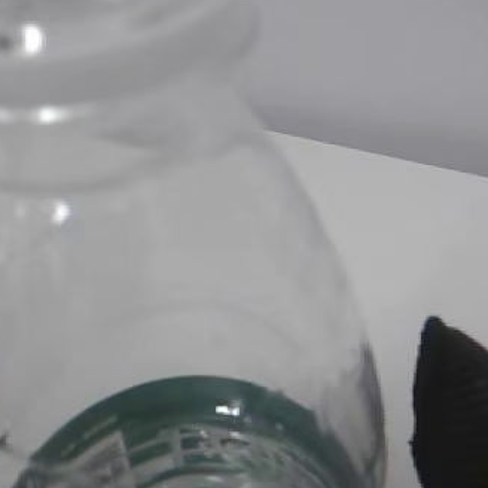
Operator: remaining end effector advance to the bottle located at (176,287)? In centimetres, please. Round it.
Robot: 16 cm
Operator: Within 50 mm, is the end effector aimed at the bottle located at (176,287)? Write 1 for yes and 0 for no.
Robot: 0
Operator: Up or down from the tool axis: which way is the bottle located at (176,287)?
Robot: down
